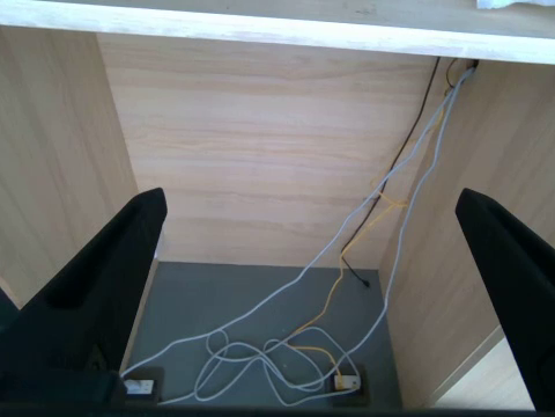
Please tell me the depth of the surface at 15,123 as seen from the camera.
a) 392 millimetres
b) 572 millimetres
b
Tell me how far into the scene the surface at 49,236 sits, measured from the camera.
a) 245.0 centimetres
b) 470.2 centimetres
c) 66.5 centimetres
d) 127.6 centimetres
c
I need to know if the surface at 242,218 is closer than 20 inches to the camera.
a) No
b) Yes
a
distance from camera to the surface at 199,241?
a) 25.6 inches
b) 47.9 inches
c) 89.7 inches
b
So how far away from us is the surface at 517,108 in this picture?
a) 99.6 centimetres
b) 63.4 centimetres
b
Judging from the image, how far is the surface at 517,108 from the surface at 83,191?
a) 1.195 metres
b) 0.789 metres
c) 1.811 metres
b
